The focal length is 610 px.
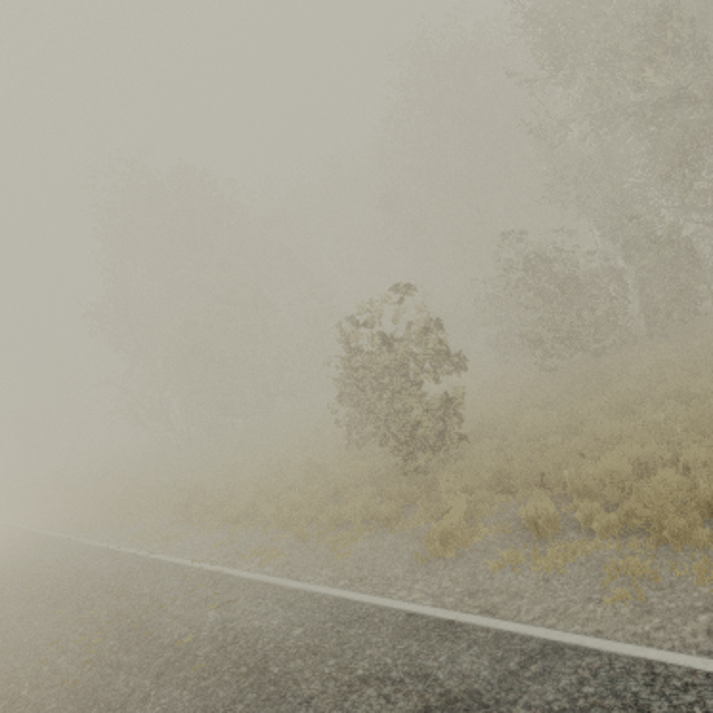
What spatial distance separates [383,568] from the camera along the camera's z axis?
8408 millimetres

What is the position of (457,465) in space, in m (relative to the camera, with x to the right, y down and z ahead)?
(1.91, 2.08, 11.15)

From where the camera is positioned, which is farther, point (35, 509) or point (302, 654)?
point (35, 509)

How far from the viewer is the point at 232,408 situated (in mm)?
28630

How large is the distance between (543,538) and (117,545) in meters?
10.5

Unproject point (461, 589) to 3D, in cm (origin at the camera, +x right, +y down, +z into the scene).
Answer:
(127, 283, 703)

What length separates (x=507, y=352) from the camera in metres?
24.1

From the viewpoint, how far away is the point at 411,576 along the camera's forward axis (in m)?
7.85

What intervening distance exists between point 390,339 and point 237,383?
2015 centimetres

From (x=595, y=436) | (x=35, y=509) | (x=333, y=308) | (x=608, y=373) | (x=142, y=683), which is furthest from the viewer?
(x=333, y=308)

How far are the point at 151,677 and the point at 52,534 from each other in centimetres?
1330

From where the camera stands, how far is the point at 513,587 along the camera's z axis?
6.67 metres

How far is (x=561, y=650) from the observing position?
16.2ft

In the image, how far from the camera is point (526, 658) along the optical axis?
498cm

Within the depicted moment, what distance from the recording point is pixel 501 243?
18.3 meters

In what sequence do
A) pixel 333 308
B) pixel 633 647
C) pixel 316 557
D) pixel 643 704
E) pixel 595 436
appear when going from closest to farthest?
pixel 643 704 < pixel 633 647 < pixel 316 557 < pixel 595 436 < pixel 333 308

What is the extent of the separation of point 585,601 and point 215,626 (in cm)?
463

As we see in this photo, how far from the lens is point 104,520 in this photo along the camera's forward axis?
61.4ft

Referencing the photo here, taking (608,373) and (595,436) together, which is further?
(608,373)

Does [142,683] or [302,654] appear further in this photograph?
[142,683]

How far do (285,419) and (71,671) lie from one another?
2183 cm
